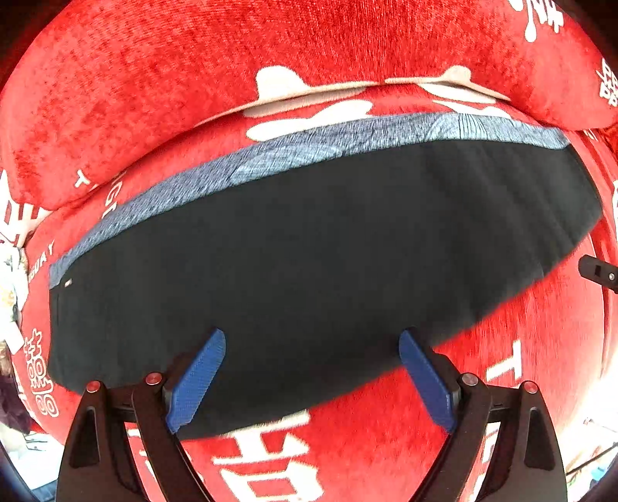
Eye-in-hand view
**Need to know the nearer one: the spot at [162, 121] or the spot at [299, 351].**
spot at [299, 351]

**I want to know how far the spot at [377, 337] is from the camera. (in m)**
0.112

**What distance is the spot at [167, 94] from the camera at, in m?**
0.116

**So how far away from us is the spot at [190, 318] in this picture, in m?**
0.124

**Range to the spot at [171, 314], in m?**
0.126

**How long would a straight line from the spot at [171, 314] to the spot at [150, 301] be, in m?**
0.022

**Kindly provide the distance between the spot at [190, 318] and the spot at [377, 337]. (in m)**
0.104

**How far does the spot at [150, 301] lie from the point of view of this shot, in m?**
0.130

